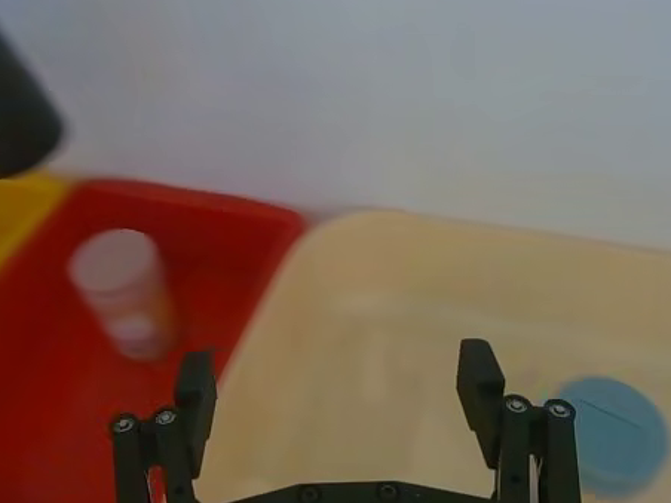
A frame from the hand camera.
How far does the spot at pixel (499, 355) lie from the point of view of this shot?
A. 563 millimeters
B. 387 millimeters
B

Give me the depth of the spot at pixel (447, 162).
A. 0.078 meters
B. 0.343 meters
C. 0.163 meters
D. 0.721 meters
B

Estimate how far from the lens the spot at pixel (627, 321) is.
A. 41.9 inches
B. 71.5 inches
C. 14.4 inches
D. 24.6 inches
C

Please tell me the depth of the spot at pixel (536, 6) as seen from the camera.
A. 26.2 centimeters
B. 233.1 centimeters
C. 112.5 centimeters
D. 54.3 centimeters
A

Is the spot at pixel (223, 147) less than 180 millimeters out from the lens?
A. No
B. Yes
A

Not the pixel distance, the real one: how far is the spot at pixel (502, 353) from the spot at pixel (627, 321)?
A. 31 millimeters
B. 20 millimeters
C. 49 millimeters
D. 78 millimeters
D

